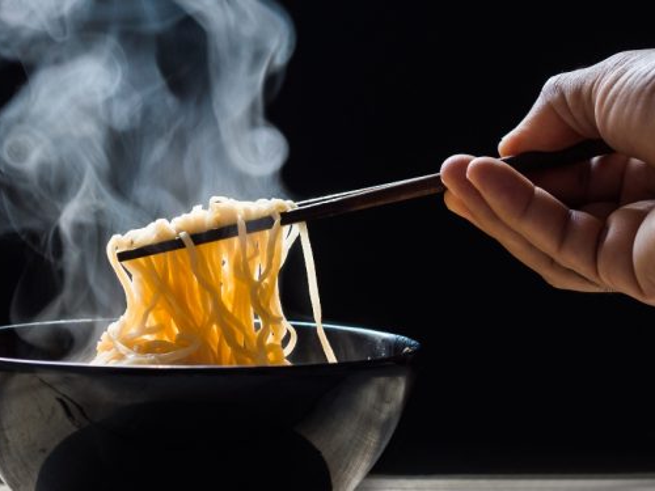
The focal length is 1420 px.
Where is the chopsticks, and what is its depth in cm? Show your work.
Position in the image: (372, 198)
Edges: (121, 253), (608, 147)
Apparent size = sqrt((608 - 121)^2 + (253 - 147)^2) = 498 px
Real size: about 22.2 cm
Depth = focal length * real size / apparent size = 1420 * 22.2 / 498 = 63.3 cm
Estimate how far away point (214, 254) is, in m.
0.68
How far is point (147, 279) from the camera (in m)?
0.67
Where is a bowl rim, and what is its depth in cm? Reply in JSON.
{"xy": [169, 368], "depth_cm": 50.4}
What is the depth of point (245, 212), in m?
0.66
